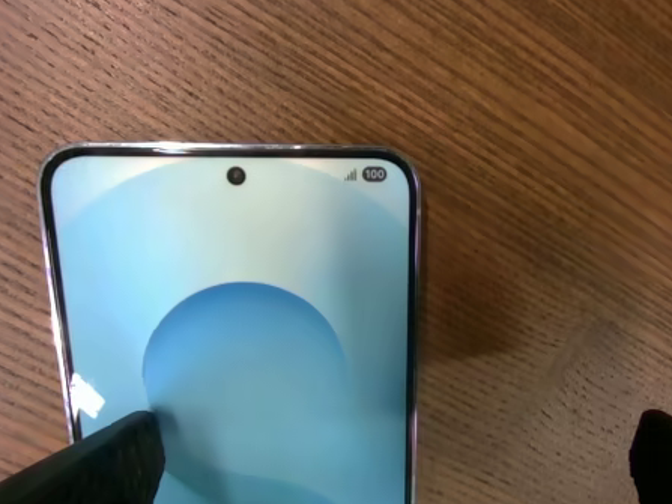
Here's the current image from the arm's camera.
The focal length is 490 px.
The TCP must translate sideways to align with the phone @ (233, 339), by 3.2 centimeters to the left.
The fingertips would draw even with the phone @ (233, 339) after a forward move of 1.0 centimeters.
